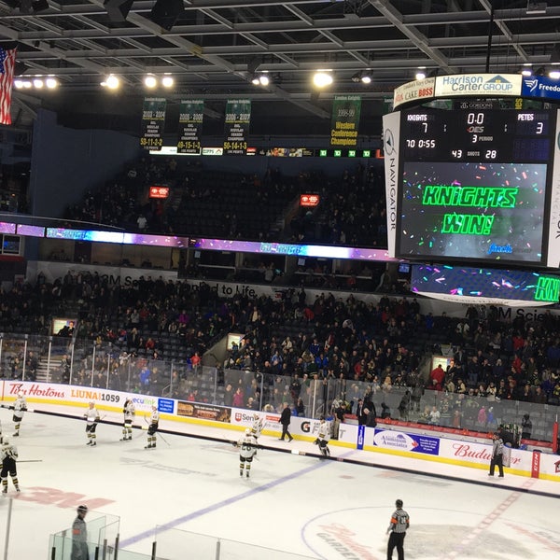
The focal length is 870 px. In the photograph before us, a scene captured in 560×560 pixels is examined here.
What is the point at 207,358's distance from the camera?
3167 centimetres

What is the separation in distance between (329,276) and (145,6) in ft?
56.0

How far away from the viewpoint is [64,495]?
1841 centimetres

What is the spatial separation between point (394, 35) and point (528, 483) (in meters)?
12.7

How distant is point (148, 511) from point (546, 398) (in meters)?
13.3

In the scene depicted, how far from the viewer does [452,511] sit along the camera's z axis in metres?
19.8

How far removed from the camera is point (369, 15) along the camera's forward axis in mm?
22297

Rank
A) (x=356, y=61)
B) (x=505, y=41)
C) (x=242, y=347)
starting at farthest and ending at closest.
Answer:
(x=242, y=347) → (x=356, y=61) → (x=505, y=41)

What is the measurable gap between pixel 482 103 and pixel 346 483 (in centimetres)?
1042

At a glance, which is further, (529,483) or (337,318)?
(337,318)

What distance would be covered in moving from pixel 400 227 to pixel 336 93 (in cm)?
1168

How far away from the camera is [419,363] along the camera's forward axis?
30.4 metres

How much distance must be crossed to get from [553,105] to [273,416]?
15.3 meters

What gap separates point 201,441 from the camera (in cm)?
2608

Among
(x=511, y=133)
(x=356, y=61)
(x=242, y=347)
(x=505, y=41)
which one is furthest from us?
(x=242, y=347)

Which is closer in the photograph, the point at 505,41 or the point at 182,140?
the point at 505,41

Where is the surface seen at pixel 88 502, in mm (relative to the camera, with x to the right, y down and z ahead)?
(-3982, 4622, 18031)

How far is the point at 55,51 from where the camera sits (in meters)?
26.9

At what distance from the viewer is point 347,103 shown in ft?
78.7

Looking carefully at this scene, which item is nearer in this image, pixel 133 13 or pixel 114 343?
pixel 133 13

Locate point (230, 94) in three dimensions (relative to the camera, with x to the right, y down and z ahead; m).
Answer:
(-1.76, -6.51, 30.53)

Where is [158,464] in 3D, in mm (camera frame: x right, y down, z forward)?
(-3171, 4799, 22609)

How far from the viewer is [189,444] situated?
25.6 meters
